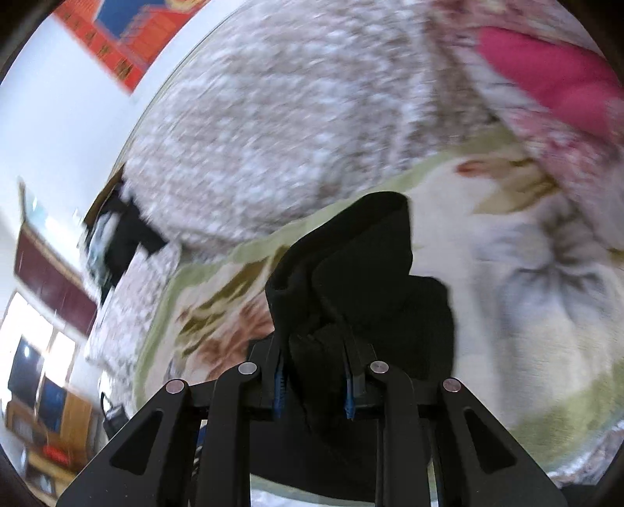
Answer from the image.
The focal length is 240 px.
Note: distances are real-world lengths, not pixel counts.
The distance from point x=231, y=190 to point x=349, y=219 is 45.3 centimeters.
From point x=233, y=103 to point x=300, y=85 it is 15.4 centimeters.
The distance between the lens and point x=349, y=219 is 14.9 centimeters.
Of point x=231, y=190 and point x=300, y=85, the one sitting further away is point x=231, y=190.
The camera sees point x=233, y=103 at a depth of 40.5 centimeters.
The 3D distance between point x=449, y=293 and point x=337, y=162 comes to 32.1 centimeters.
Point x=337, y=162 is at a depth of 43.0 centimeters.
